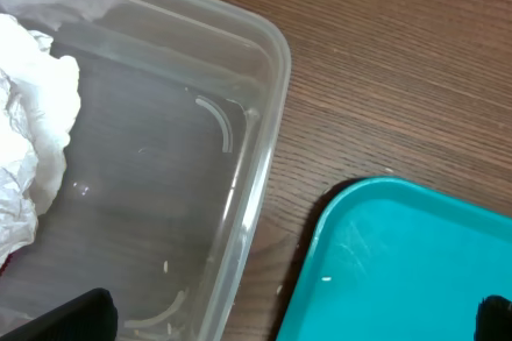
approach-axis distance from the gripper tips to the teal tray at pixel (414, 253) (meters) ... 0.141
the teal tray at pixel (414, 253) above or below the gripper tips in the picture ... above
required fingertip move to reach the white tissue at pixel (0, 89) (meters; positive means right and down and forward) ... [-0.146, -0.030, 0.113]
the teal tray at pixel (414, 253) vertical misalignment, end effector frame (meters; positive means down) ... 0.090
